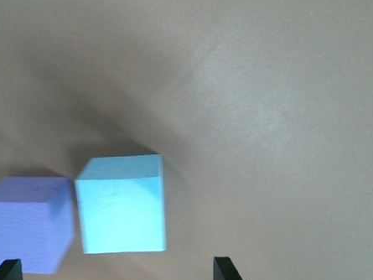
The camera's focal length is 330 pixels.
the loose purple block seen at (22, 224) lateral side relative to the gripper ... left
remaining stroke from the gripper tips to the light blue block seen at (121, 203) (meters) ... 0.072
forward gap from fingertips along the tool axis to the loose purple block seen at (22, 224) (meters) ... 0.080
